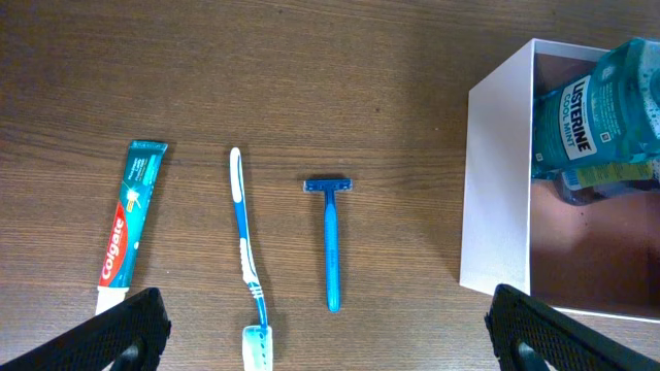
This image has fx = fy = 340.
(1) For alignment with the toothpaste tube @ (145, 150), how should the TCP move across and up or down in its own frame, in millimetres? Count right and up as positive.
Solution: (-159, -27)
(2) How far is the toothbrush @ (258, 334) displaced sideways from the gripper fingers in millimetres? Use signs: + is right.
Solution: -58
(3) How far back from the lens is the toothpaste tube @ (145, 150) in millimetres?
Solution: 287
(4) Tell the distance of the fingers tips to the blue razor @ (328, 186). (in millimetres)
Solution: 204
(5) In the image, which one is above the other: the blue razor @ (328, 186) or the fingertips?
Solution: the blue razor @ (328, 186)
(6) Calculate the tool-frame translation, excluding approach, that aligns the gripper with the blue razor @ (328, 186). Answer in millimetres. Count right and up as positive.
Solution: (-2, -58)
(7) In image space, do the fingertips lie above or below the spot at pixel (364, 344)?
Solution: above
